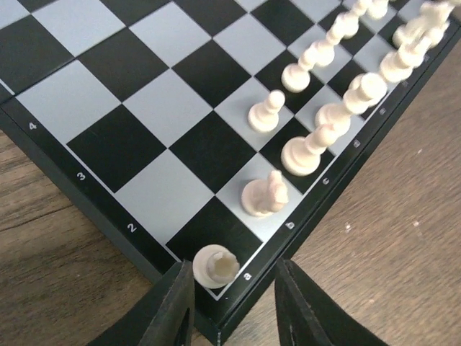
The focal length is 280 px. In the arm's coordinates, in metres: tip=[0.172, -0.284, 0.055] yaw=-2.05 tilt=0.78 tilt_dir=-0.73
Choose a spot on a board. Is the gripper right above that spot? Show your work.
Board: at (127, 100)
Spot straight below the gripper: (232, 277)
Offset right in the image ≈ -0.046 m
Offset up in the image ≈ 0.081 m
Image right, in the arm's axes = (cos(yaw), sin(yaw)) = (cos(-2.05), sin(-2.05)) = (-0.461, -0.887)
Image up, in the arm's axes = (-sin(yaw), cos(yaw)) = (0.887, -0.461)
Move = offset right × image right + offset up × image up = -0.046 × (-0.461, -0.887) + 0.081 × (0.887, -0.461) = (0.093, 0.003) m
Goal = tip + move = (0.172, -0.284) + (0.093, 0.003) = (0.265, -0.281) m
Length of the move = √(0.093² + 0.003²) = 0.093 m
Lined up (within 0.02 m)? 0.093 ≥ 0.02, so no
